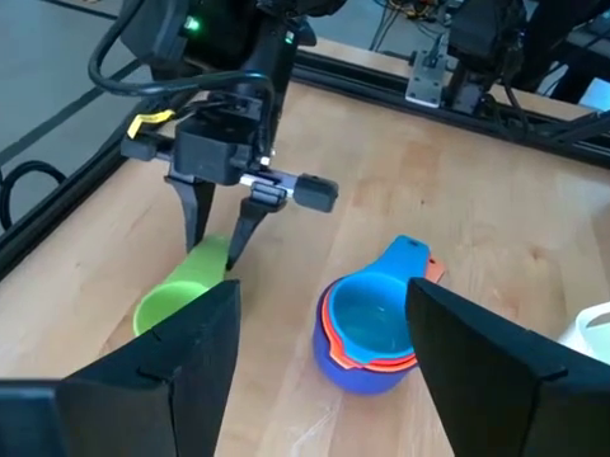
Operator: If I nudge the green cup at x=197, y=274 away from the handle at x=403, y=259, which way does it travel in the photo, right or left?
Robot: left
Operator: If someone looked at this image through the back of the sheet, on which side of the handle would they see the green cup at x=197, y=274, left or right?
Robot: right
